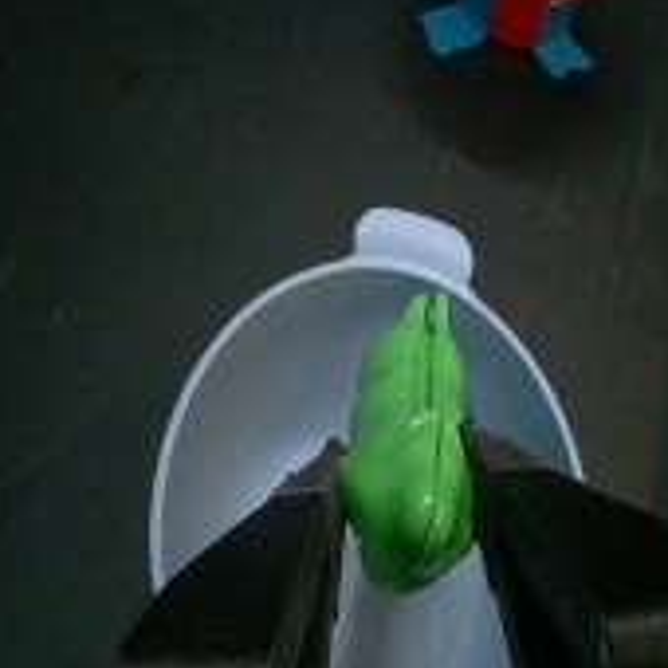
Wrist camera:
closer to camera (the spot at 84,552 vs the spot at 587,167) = The spot at 84,552
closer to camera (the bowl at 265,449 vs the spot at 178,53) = The bowl at 265,449
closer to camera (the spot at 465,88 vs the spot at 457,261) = The spot at 457,261
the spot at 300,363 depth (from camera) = 20.0 cm
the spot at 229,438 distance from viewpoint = 19.0 cm
